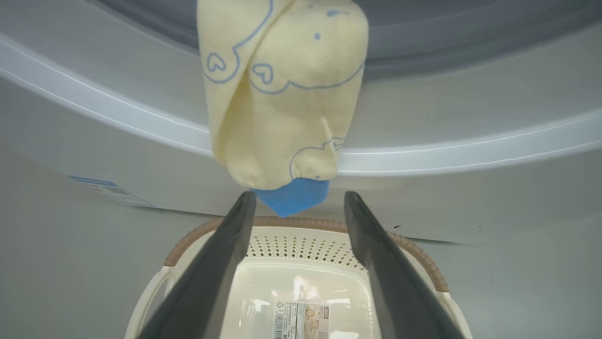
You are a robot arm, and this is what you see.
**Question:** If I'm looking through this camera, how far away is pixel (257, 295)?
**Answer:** 312 millimeters

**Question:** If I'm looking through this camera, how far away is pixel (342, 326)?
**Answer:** 303 millimeters

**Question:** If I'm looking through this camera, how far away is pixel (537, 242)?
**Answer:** 432 millimeters

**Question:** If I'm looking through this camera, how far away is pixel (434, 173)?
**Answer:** 177 millimeters

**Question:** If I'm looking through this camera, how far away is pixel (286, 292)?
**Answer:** 318 millimeters

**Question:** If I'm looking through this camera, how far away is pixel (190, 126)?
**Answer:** 194 millimeters

